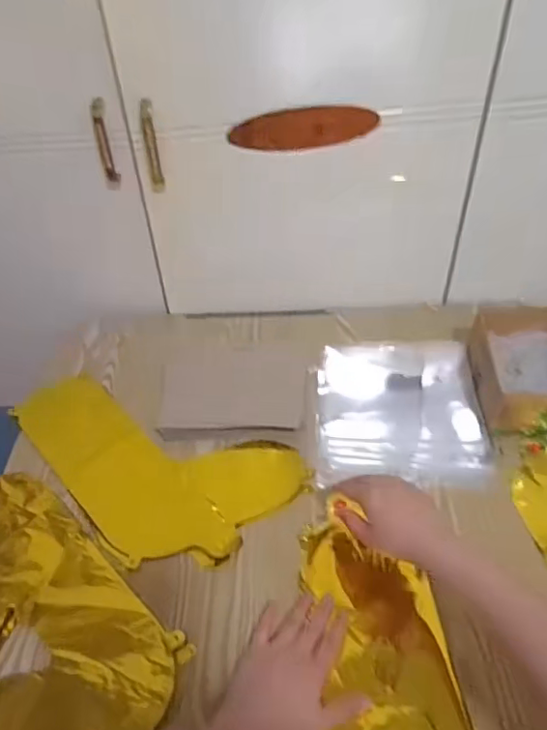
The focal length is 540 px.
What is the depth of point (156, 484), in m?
0.71
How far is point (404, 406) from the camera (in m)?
0.71
